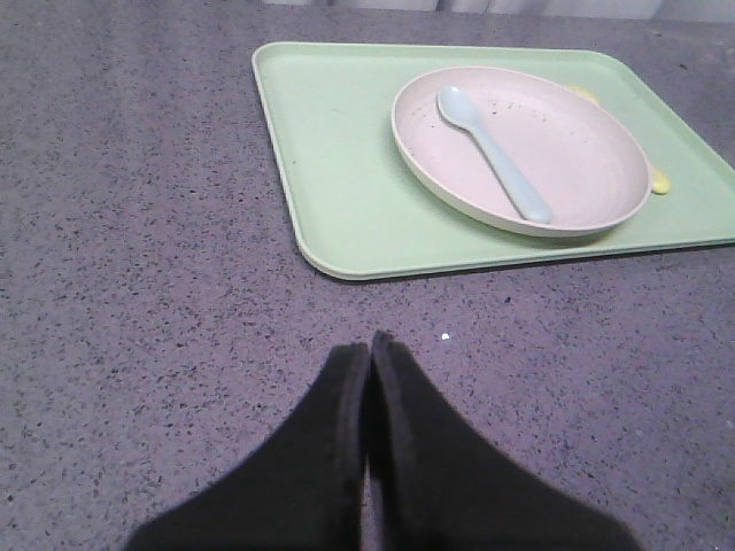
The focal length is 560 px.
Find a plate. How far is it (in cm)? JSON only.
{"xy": [578, 155], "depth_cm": 45.8}
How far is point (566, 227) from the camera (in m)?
0.358
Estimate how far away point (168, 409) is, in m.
0.268
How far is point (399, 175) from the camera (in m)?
0.412
